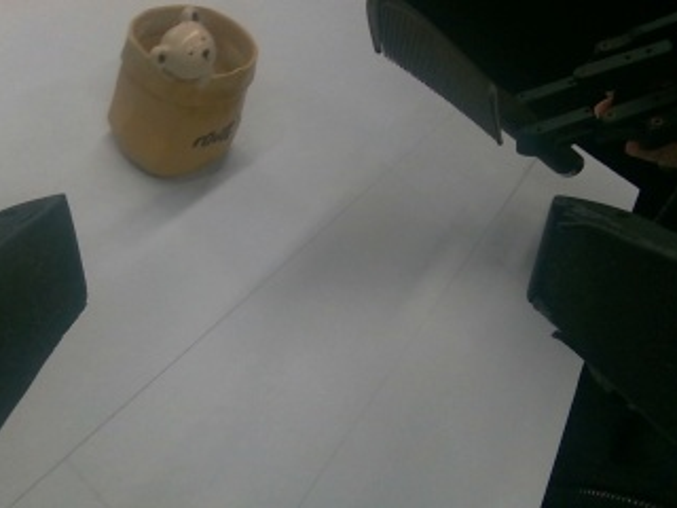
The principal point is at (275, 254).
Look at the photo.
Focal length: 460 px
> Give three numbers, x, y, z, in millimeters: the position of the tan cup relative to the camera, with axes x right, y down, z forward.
[-57, -78, 261]
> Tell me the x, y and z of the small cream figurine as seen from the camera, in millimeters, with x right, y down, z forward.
[-45, -98, 224]
